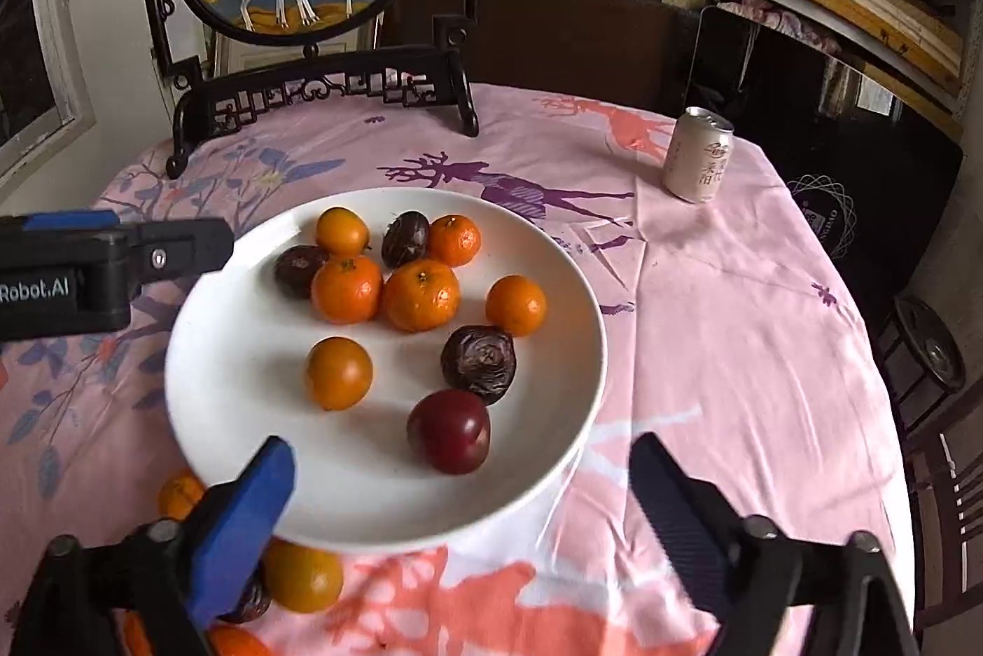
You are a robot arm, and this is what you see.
- If the picture were flipped upside down, would the orange near x=421, y=294 be below the can near x=701, y=141?
= no
- Placing ten identical items end to end, which would make the longer row: ten of the orange near x=421, y=294 or the white plate near x=243, y=340?
= the white plate
- To place a cup beside the orange near x=421, y=294 on the side away from the can near x=701, y=141, should it go left or right of the orange near x=421, y=294 in the image?
= left
- Which has less clearance from the photo's top edge, the can near x=701, y=141 or the orange near x=421, y=294?
= the can
- To shift a zoomed-in viewing window from the can near x=701, y=141 over to the orange near x=421, y=294, would the window move right or left?
= left
